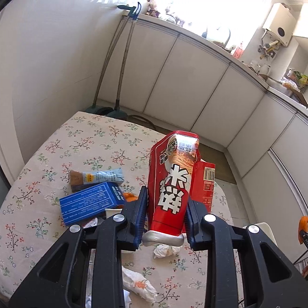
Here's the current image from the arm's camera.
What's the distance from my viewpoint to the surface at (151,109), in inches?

41.8

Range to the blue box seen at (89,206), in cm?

23.7

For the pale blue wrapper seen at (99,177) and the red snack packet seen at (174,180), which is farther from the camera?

pale blue wrapper

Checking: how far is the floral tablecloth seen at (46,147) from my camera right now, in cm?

33.2

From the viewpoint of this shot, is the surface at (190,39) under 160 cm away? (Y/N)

Y

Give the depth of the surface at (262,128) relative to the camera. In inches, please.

33.0

